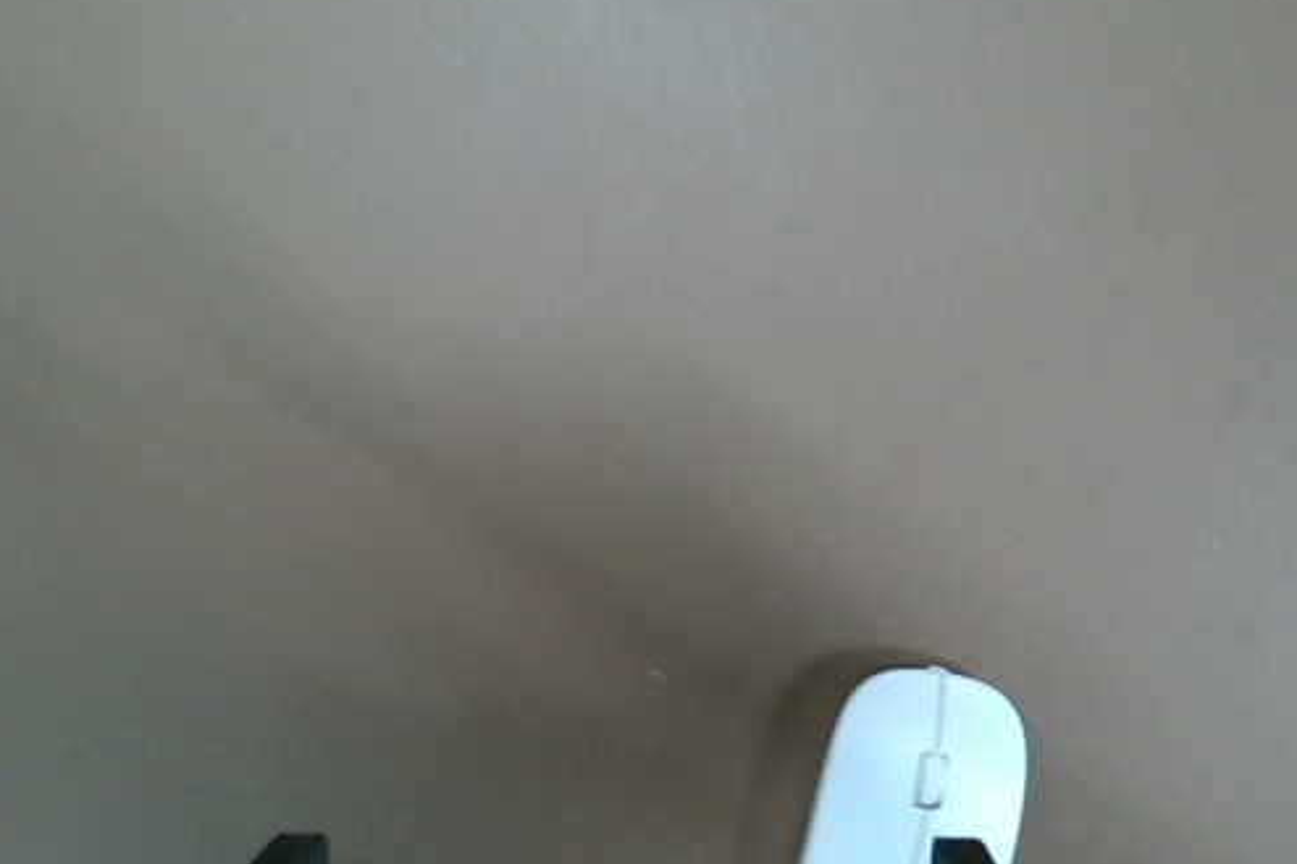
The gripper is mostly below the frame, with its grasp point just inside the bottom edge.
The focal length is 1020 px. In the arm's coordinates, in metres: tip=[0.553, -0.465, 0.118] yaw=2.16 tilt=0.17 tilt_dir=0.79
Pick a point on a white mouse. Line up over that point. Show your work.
White mouse: at (925, 765)
Spot straight below the gripper: (643, 581)
Gap right in the picture ≈ 0.080 m
Gap up in the picture ≈ -0.052 m
Picture right, in the arm's axes = (cos(yaw), sin(yaw)) = (cos(2.16), sin(2.16)) = (-0.556, 0.831)
Picture up, in the arm's axes = (-sin(yaw), cos(yaw)) = (-0.831, -0.556)
Move = gap right · picture right + gap up · picture up = 0.080 · (-0.556, 0.831) + (-0.052) · (-0.831, -0.556) = (-0.001, 0.095) m
New position = tip + move = (0.553, -0.465) + (-0.001, 0.095) = (0.552, -0.370) m
Distance to move = √((-0.001)² + 0.095²) = 0.095 m
Lined up already (within 0.02 m)? 0.095 ≥ 0.02, so no
